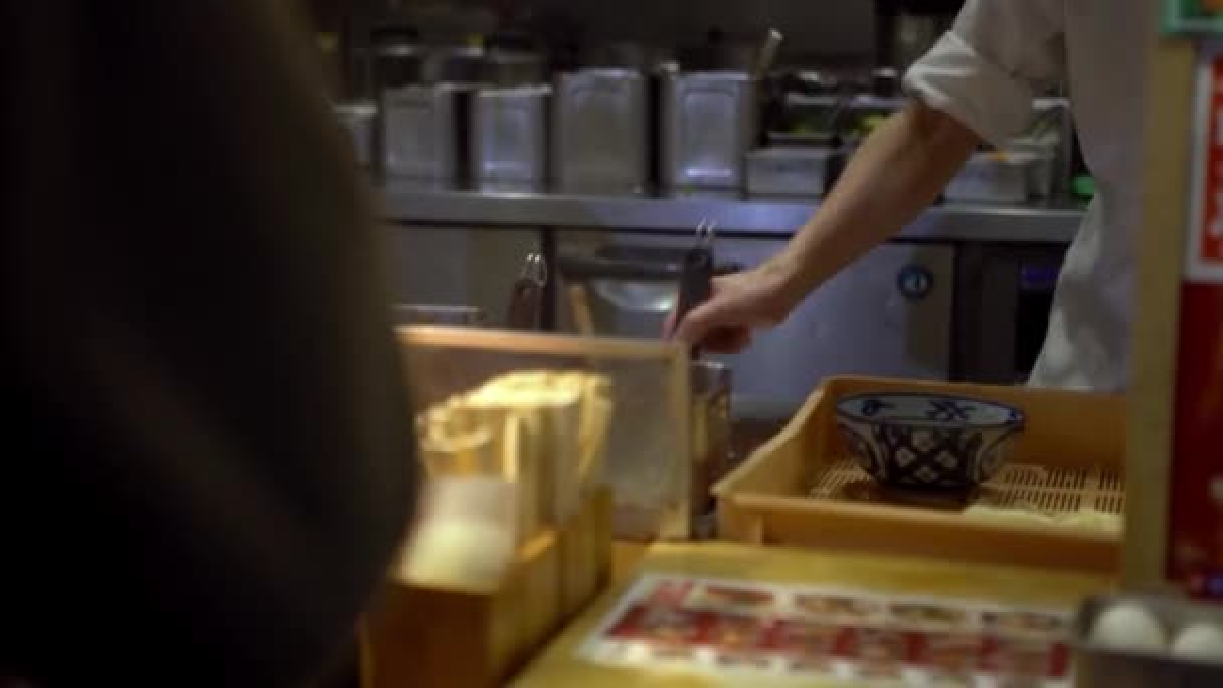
The camera depth at the white round ball at [1129, 628] is 1.87 m.
Of the ceramic bowl and the stainless steel canister at [600, 131], the more remote from the camera is the stainless steel canister.
Seen from the camera, point [1213, 133] lies at a depth of 1.91 m.
Comparing point [361, 326] and the wooden crate at [1012, 499], the smaller distance from the camera belongs to point [361, 326].
Measured point to point, the stainless steel canister at [600, 131] and the white round ball at [1129, 628] are 2.85 m apart.
The range from the camera to point [457, 381] is 2.23 m.
The image puts point [1028, 192] at a depth of 4.39 m.
